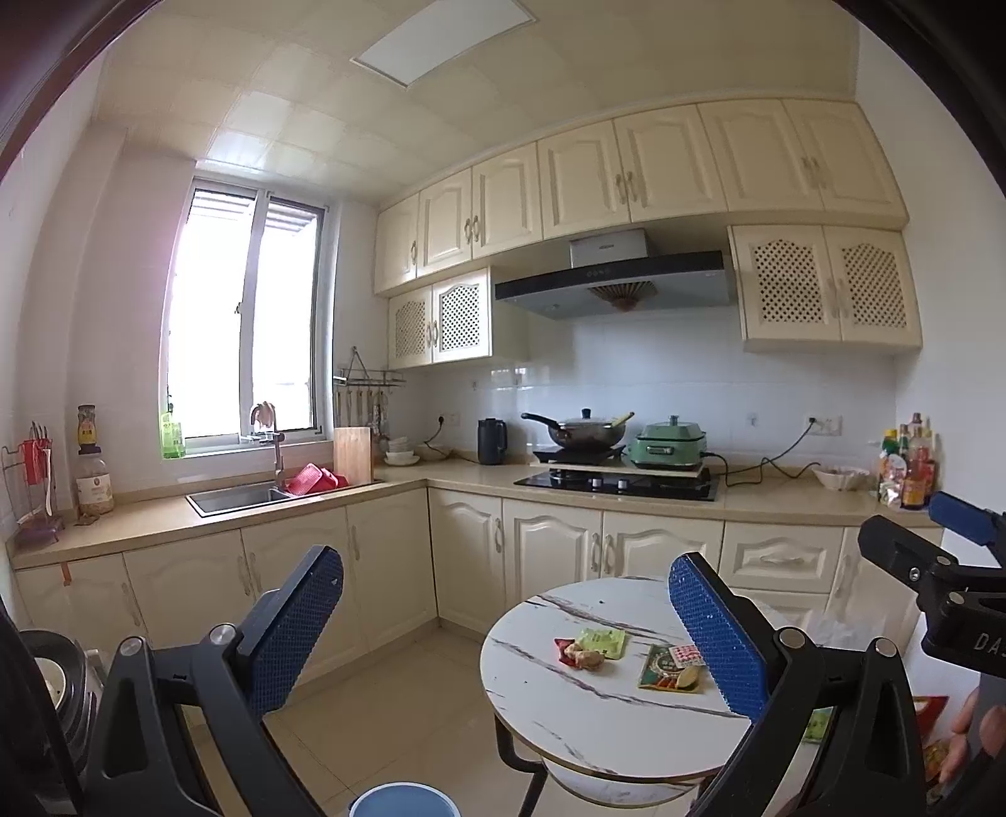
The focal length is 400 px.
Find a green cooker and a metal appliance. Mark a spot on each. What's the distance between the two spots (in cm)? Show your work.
Green cooker: at (672, 444), depth ≈ 136.1 cm
Metal appliance: at (613, 273), depth ≈ 136.3 cm
Difference across the image ≈ 67.0 cm
Depth difference = 136.3 − 136.1 = 0.2 cm
Straight-line distance = √(difference across the image² + depth difference²) = √(67.0² + 0.2²) = 67.0 cm
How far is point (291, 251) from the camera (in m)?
1.866
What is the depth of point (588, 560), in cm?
145.5
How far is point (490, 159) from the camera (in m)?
1.717
